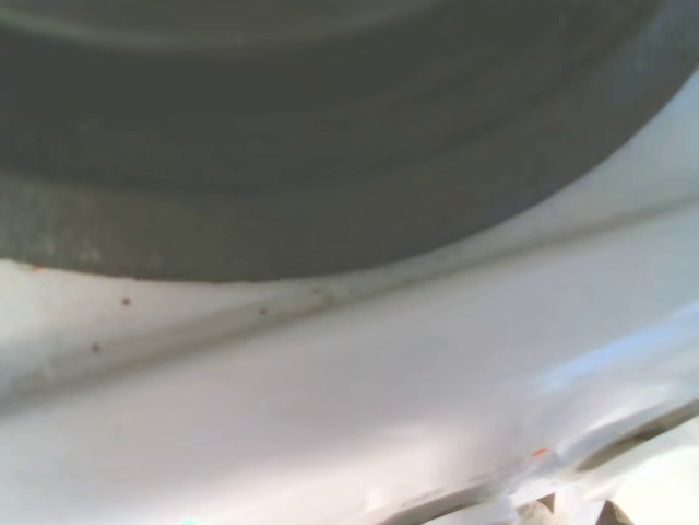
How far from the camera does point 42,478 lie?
90mm

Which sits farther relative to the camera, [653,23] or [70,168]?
[653,23]

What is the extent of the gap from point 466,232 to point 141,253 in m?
0.054

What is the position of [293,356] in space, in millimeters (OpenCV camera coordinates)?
(-10, 14, 100)

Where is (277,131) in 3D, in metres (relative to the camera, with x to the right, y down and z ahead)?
(-0.014, -0.023, 0.114)

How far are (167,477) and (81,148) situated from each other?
0.053 meters

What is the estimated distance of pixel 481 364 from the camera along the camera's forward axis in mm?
108

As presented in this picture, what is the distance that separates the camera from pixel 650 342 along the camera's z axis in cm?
11.9

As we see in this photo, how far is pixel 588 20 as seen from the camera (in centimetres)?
12.8

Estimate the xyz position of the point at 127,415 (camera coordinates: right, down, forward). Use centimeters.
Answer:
(-3.3, 2.1, 9.3)

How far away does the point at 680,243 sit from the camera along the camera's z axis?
0.384ft

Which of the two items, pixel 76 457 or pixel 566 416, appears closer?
pixel 76 457

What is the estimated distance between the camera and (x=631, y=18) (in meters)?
0.127

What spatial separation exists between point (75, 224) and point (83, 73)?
0.027 m

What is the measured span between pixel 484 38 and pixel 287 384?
0.075 metres

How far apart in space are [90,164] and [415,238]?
2.11 inches

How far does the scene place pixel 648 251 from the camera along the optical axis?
115 mm

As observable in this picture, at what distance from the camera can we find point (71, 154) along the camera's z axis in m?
0.104

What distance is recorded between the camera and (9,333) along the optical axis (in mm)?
99

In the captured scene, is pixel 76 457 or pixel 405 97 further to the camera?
pixel 405 97
